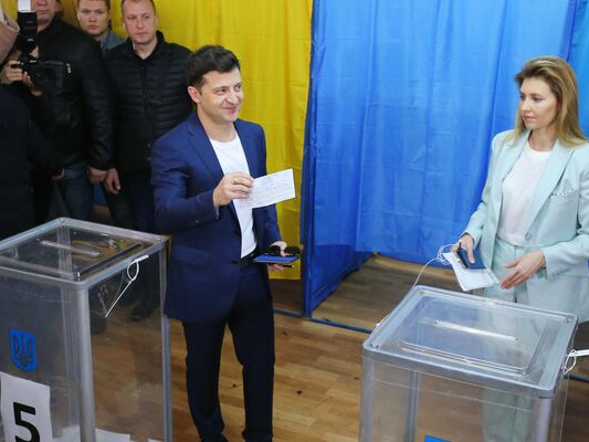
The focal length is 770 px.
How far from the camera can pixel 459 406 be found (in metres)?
1.79

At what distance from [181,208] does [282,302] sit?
6.69ft

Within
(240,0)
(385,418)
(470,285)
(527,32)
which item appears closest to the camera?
(385,418)

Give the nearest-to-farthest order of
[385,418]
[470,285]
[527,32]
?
[385,418] < [470,285] < [527,32]

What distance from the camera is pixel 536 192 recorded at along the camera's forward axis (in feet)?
8.07

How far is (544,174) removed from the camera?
2451mm

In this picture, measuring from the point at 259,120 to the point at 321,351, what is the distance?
119 cm

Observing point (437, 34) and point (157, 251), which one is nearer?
point (157, 251)

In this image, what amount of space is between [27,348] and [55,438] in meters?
0.30

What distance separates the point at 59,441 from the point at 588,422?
6.98 ft

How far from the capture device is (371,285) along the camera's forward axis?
456 centimetres

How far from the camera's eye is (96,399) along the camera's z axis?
248 cm

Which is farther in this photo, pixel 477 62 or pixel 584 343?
pixel 584 343

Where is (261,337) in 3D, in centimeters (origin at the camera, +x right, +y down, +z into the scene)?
(-11, 40, 267)

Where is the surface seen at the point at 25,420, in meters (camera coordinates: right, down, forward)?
(-0.83, 0.62, 2.40)

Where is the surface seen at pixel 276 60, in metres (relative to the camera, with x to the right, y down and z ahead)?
(-0.09, -0.79, 3.77)

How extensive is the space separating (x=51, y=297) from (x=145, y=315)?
422 millimetres

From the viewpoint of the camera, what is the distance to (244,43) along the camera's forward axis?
3.84 meters

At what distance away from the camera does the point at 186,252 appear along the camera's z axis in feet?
8.18

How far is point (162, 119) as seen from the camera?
364 cm

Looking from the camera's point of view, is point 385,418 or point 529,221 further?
point 529,221

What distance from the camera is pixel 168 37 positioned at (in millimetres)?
4046

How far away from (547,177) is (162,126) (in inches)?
74.8
